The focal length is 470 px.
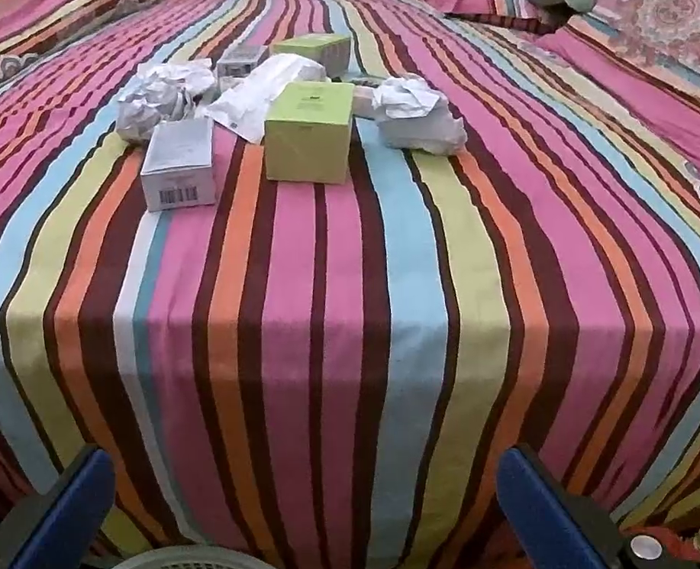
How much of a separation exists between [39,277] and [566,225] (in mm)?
356

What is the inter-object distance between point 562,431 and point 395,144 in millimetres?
250

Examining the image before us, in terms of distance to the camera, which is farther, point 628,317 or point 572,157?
point 572,157

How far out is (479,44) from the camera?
30.42 inches

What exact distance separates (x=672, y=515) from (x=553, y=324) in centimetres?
36.3

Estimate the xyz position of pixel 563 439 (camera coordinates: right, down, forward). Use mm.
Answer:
(147, 101, 282)

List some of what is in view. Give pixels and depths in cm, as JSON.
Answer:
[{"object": "grey barcode box", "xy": [181, 166], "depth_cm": 27.4}, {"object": "green box", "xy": [308, 130], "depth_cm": 29.7}, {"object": "white wrapper", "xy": [259, 98], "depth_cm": 38.0}]

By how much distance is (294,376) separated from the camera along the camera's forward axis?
0.24 metres

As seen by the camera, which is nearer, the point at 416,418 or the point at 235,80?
the point at 416,418

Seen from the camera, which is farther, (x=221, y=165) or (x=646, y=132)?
(x=646, y=132)

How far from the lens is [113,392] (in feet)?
0.80

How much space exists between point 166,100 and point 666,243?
0.41 meters

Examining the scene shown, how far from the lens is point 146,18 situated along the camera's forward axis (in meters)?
0.91

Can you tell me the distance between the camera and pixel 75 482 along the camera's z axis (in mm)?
81

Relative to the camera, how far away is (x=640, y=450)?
0.991 feet

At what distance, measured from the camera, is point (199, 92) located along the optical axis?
0.43m

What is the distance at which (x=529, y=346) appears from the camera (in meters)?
0.25

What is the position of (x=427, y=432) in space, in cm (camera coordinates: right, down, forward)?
(4.8, 8.8, 26.8)
